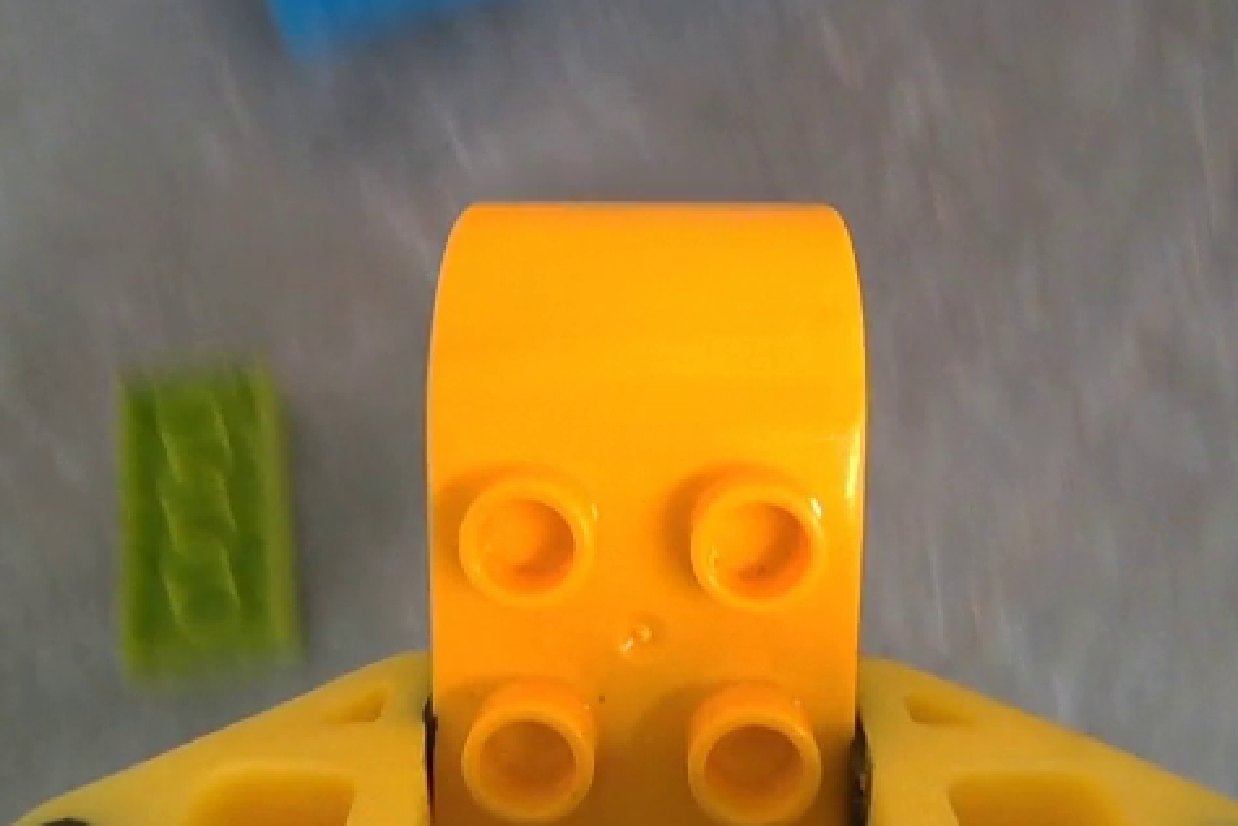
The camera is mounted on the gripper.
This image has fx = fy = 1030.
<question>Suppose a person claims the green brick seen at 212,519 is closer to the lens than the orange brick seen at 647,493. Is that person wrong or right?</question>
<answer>wrong</answer>
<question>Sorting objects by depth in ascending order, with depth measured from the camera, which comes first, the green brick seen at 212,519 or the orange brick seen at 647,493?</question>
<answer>the orange brick</answer>
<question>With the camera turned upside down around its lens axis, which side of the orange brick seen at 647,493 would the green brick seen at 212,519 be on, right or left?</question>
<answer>right</answer>
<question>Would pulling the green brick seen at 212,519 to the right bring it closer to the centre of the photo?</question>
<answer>yes</answer>
